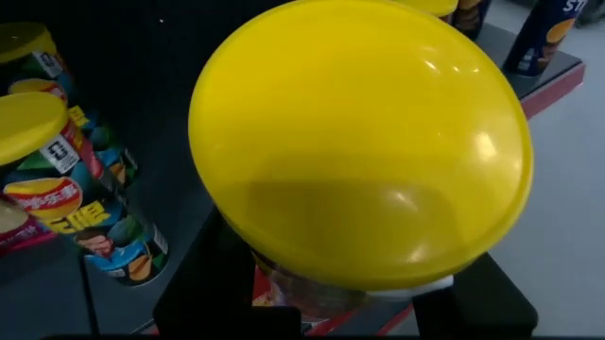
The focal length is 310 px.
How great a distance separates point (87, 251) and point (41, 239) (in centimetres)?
17.3

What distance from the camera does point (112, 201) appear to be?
25.4 cm

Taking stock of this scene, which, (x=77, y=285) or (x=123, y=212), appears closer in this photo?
(x=123, y=212)

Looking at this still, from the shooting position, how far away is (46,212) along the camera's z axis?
0.725 ft

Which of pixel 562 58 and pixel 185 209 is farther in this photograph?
pixel 562 58

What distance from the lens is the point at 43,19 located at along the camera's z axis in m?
0.361

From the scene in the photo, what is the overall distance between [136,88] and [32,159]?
29.8 centimetres

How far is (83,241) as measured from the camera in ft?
0.835

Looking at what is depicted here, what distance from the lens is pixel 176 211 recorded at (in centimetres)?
40.2

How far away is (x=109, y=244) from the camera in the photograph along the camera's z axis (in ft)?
0.887

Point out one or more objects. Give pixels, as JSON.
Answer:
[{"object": "yellow lid", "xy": [359, 142]}]

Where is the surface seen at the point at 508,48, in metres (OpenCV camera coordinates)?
(0.405, -0.252, 0.612)

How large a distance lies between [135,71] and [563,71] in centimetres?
72.1

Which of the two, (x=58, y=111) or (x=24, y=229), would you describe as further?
(x=24, y=229)

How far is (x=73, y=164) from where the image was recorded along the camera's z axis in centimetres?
21.2

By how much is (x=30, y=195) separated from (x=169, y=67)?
0.308m

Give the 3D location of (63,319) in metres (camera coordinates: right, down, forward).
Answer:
(-0.249, 0.150, 0.321)

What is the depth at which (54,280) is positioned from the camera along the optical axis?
1.150ft
